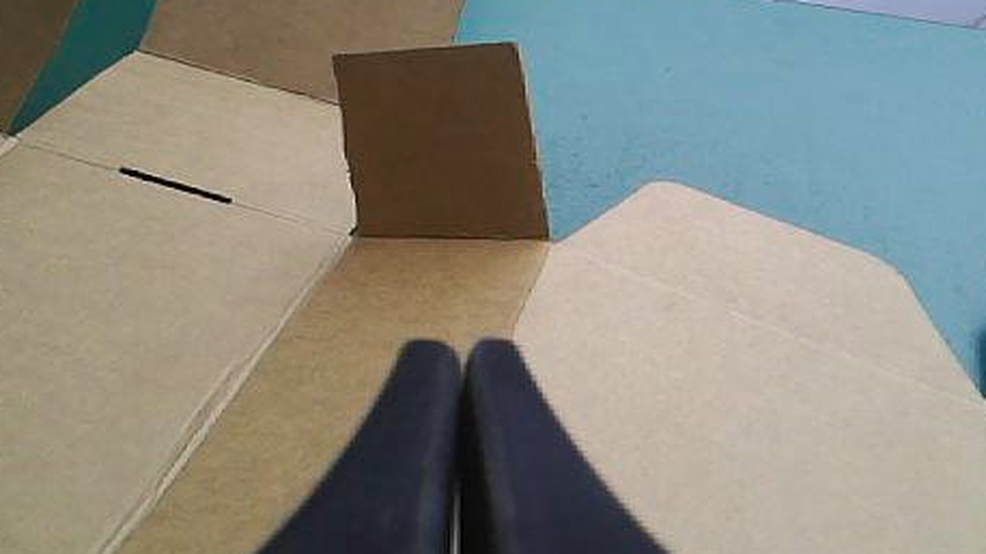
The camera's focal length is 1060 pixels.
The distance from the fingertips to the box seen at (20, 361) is 33 cm.
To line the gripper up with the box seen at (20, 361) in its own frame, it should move 16 cm left and 15 cm down.
